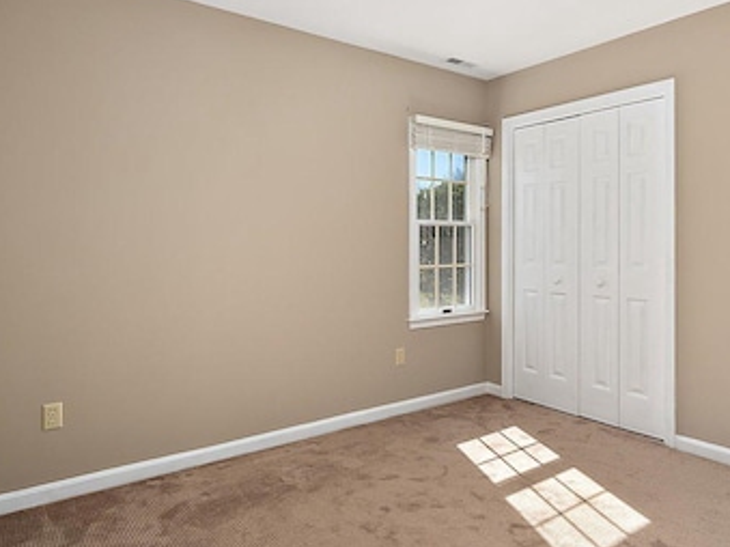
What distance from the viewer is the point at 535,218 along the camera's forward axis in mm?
4380

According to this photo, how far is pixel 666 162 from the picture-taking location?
11.1 ft

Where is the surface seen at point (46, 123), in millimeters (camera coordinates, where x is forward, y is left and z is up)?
(3033, 1542, 751)

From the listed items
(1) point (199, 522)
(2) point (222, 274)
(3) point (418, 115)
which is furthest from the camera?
(3) point (418, 115)

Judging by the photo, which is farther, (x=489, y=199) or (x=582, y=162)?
(x=489, y=199)

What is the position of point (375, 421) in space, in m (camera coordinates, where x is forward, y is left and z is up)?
(4.19, -0.11, -1.03)

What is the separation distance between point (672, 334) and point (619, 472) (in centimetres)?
92

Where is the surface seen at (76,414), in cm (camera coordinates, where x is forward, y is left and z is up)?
(320, 143, -70)

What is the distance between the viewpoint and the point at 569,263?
13.4ft

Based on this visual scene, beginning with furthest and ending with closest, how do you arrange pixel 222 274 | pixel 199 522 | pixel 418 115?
pixel 418 115, pixel 222 274, pixel 199 522

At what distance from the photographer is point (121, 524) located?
9.37 feet

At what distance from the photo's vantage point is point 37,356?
121 inches

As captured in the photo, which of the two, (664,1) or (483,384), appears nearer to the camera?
(664,1)

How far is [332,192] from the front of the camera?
13.0 ft

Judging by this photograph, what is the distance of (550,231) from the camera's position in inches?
167

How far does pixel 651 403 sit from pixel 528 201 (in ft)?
5.71

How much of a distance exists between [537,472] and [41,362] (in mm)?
2618

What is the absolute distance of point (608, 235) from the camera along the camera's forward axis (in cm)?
379

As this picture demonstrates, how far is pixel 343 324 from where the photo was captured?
4.07 metres

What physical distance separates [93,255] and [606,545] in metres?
2.82

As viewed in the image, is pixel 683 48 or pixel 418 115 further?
pixel 418 115

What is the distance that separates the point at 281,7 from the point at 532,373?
3156 mm

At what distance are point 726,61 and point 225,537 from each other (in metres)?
3.60
